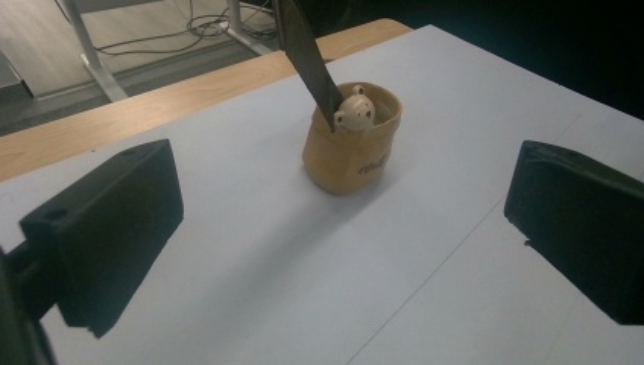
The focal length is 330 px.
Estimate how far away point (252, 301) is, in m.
0.238
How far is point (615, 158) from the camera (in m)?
0.402
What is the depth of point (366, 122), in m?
0.246
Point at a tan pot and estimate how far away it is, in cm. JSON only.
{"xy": [345, 155], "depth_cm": 27.9}
